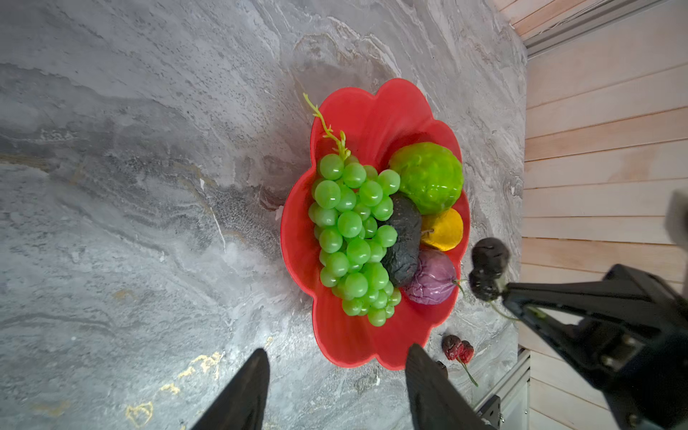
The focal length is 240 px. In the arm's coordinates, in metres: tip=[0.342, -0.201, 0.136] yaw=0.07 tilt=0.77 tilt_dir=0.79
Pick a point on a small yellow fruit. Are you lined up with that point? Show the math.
Small yellow fruit: pixel (445, 230)
Where the gripper would land if it went straight down: (242, 292)
Gap right in the picture ≈ 0.198 m
Gap up in the picture ≈ 0.043 m
Picture right, in the arm's axes = (cos(yaw), sin(yaw)) = (cos(0.07), sin(0.07)) = (0.998, 0.070)
Picture up, in the arm's axes = (-sin(yaw), cos(yaw)) = (-0.070, 0.998)
Move = gap right × picture right + gap up × picture up = 0.198 × (0.998, 0.070) + 0.043 × (-0.070, 0.998) = (0.195, 0.057) m
Goal = tip + move = (0.342, -0.201) + (0.195, 0.057) = (0.537, -0.144) m
Distance to move = √(0.195² + 0.057²) = 0.203 m
Lined up (within 0.02 m)? 0.203 ≥ 0.02, so no
